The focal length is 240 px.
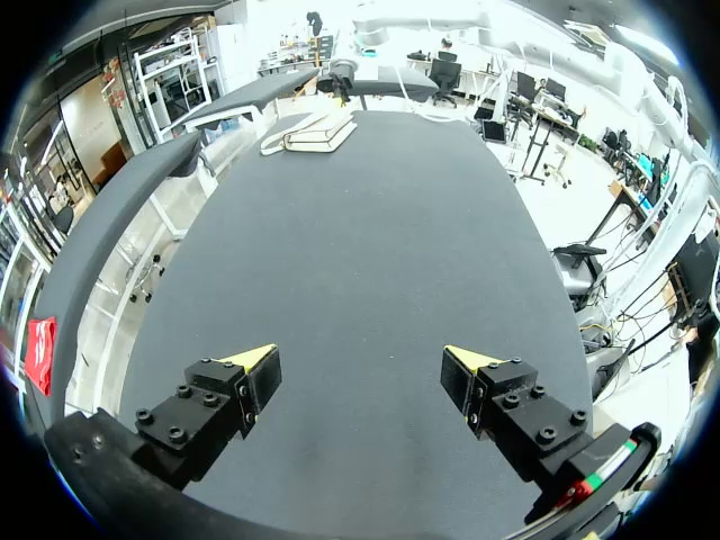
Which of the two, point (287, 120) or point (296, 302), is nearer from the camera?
point (296, 302)

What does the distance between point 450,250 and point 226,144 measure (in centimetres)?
332.0

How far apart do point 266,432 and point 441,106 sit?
15.070 feet

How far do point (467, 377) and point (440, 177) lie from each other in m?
0.464

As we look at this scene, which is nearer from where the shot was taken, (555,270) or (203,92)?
(555,270)

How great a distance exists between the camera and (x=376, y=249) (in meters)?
0.345

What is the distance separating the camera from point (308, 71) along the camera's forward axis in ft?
5.867

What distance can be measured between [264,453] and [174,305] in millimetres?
260

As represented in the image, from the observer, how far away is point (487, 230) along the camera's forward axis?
366 mm

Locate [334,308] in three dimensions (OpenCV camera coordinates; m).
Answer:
(-0.031, 0.051, 0.291)

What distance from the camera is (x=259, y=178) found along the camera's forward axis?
0.478 m

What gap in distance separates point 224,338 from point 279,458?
166 millimetres

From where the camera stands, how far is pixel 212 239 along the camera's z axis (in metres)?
0.371

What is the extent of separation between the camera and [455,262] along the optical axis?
1.074 ft

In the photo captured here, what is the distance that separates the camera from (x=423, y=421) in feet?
0.680

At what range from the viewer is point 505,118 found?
5.130ft

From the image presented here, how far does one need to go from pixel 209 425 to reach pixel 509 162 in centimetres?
239.0

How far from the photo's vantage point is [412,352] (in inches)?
10.02

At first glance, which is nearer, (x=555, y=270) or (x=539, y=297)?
(x=539, y=297)

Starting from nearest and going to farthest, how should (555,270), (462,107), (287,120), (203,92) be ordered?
1. (555,270)
2. (287,120)
3. (203,92)
4. (462,107)

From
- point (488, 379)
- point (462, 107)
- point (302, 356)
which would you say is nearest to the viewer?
point (488, 379)

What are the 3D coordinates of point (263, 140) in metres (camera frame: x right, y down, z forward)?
(-0.298, -0.397, 0.621)

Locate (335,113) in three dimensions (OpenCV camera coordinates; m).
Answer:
(-0.068, -0.438, 0.571)
